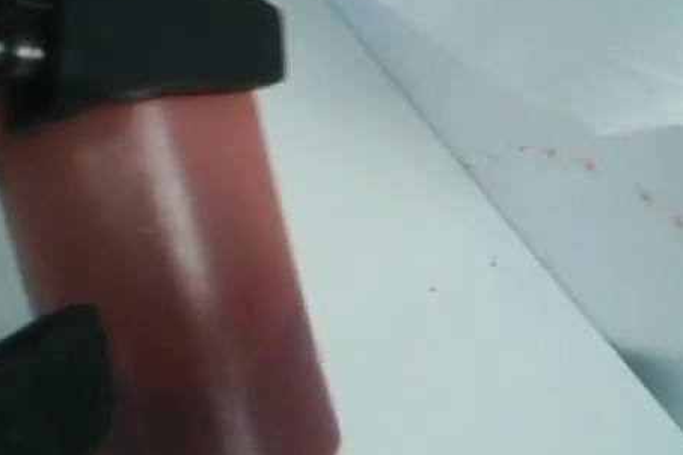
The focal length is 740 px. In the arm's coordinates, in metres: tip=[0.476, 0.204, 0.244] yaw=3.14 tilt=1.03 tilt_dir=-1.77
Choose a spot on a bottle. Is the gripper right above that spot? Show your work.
Bottle: at (178, 311)
Spot straight below the gripper: below the picture
Gap right in the picture ≈ -0.038 m
Gap up in the picture ≈ 0.013 m
Picture right, in the arm's axes = (cos(yaw), sin(yaw)) = (cos(3.14), sin(3.14)) = (-1.000, 0.002)
Picture up, in the arm's axes = (-sin(yaw), cos(yaw)) = (-0.002, -1.000)
Move = gap right · picture right + gap up · picture up = -0.038 · (-1.000, 0.002) + 0.013 · (-0.002, -1.000) = (0.038, -0.013) m
New position = tip + move = (0.476, 0.204) + (0.038, -0.013) = (0.514, 0.191) m
Length of the move = √(0.038² + (-0.013)²) = 0.040 m
Lined up (within 0.02 m)? 0.040 ≥ 0.02, so no
